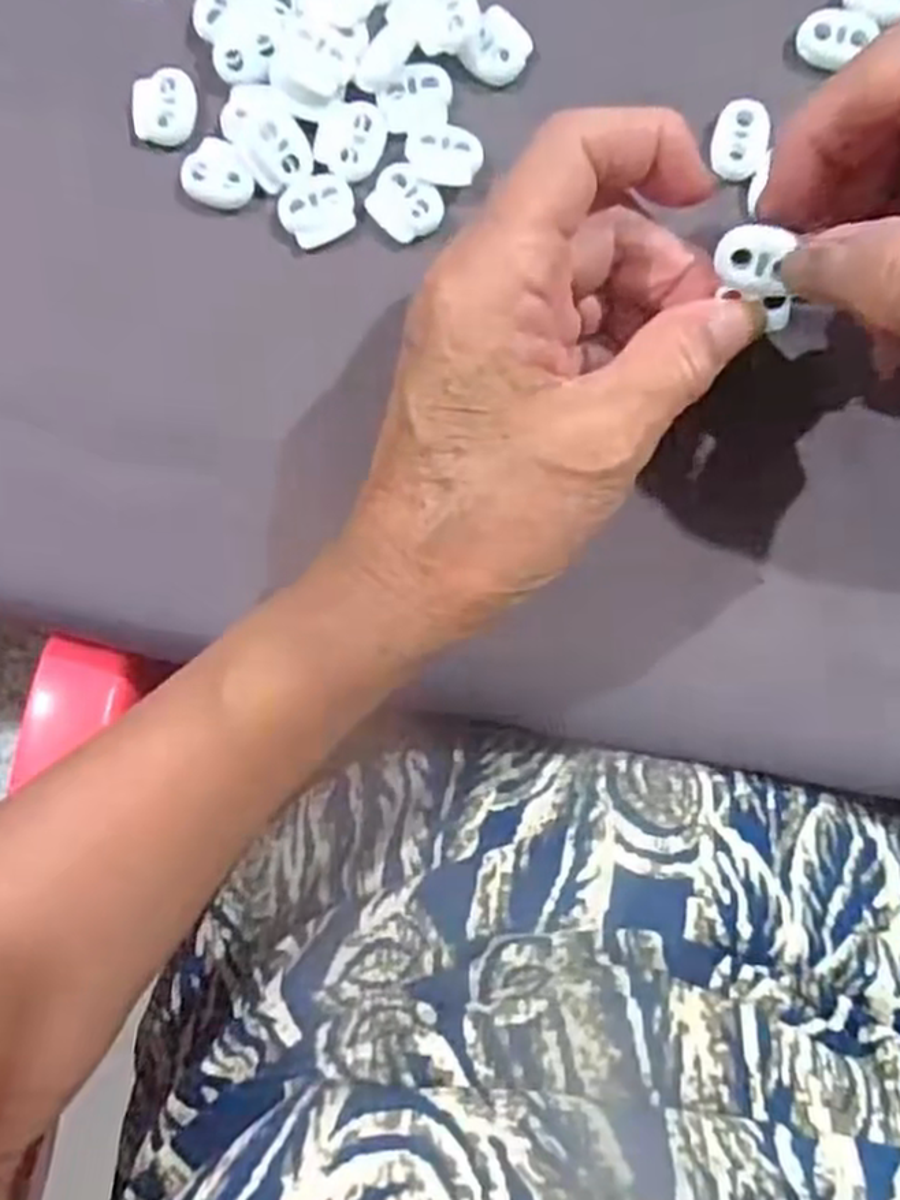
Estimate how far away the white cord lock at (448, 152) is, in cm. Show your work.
Edges: (404, 156), (483, 156)
Actual span ≈ 2.3 cm
Span in pixels = 483 − 404 = 79 px
Focal length ≈ 940 px
Distance from the camera = focal length × actual span ÷ span in pixels = 940 × 2.3 ÷ 79 = 27.4 cm
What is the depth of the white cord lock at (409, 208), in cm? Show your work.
Edges: (377, 178), (437, 229)
Actual span ≈ 2.3 cm
Span in pixels = √((437 − 377)² + (229 − 178)²) = 79 px
Distance from the camera = focal length × actual span ÷ span in pixels = 940 × 2.3 ÷ 79 = 27.4 cm
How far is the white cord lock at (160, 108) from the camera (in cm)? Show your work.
Edges: (166, 67), (166, 149)
Actual span ≈ 2.5 cm
Span in pixels = 149 − 67 = 82 px
Distance from the camera = focal length × actual span ÷ span in pixels = 940 × 2.5 ÷ 82 = 28.7 cm
